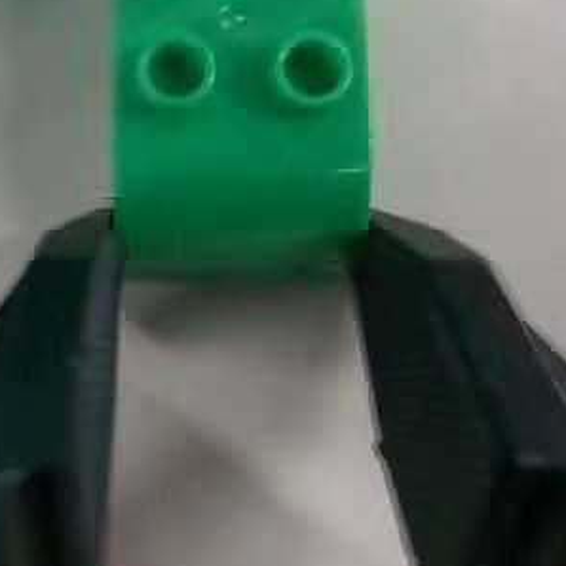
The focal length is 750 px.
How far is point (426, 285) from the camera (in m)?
0.077
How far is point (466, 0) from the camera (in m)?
0.103
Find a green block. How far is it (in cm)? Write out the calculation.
Pixel: (244, 141)
Endpoints: (116, 62), (365, 62)
Span in pixels = 365 − 116 = 249 px
Real span ≈ 2.9 cm
Distance = focal length × real span ÷ span in pixels = 750 × 2.9 ÷ 249 = 8.7 cm
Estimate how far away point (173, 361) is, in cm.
10.3
